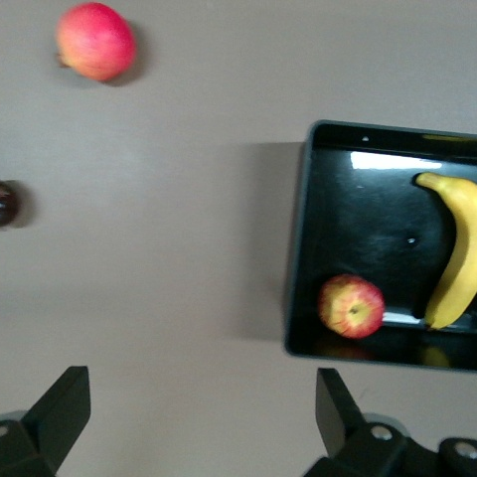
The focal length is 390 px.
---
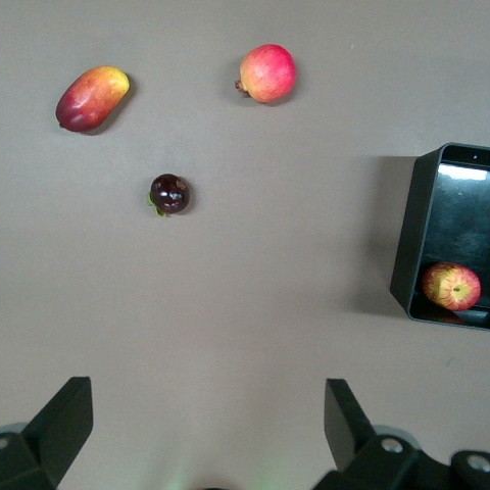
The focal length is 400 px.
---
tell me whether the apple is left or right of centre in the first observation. right
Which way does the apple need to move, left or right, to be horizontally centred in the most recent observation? left
